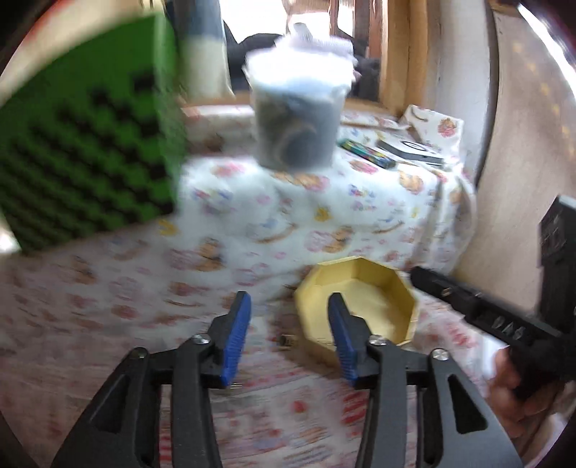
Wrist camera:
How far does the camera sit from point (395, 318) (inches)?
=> about 8.7 inches
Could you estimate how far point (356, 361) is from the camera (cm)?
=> about 6.7 centimeters
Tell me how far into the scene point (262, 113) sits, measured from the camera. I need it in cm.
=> about 16.1 centimeters
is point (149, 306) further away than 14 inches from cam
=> no
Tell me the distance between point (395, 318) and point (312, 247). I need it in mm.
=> about 128 millimeters
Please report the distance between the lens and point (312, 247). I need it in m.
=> about 0.222 meters
